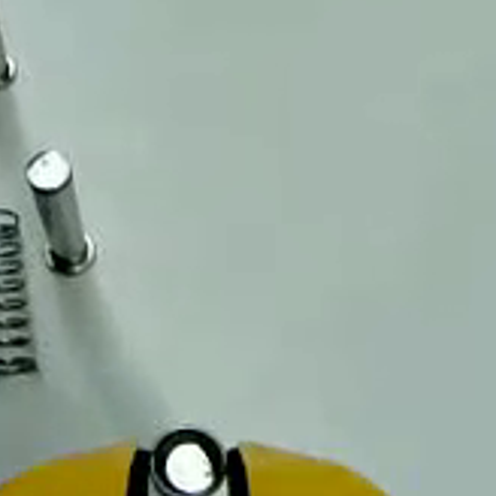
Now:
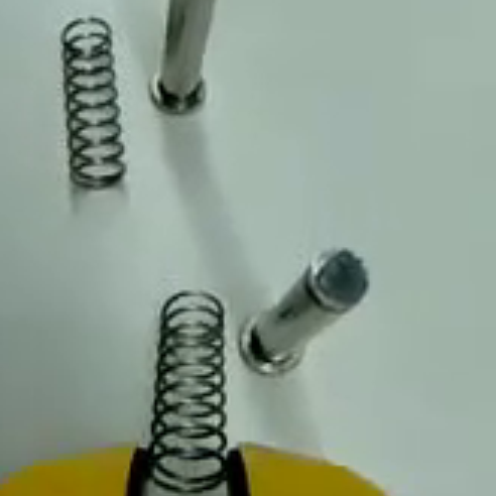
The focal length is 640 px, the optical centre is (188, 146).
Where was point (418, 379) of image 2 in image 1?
[200, 270]
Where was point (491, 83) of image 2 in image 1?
[270, 26]
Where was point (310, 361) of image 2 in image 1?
[104, 262]
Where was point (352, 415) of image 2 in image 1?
[142, 302]
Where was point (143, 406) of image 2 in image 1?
out of view
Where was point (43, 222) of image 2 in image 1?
out of view
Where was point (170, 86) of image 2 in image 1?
out of view
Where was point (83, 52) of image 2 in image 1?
out of view
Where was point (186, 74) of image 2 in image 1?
out of view
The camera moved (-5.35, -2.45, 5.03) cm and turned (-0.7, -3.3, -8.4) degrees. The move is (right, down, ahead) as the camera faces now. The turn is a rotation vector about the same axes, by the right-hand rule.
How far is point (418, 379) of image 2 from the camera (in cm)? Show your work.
In image 1: (200, 270)
Lens distortion: too large to triangulate
Depth by eye ≈ 16.0 cm
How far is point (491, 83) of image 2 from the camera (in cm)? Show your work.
In image 1: (270, 26)
Lens distortion: too large to triangulate
Depth by eye ≈ 21.5 cm
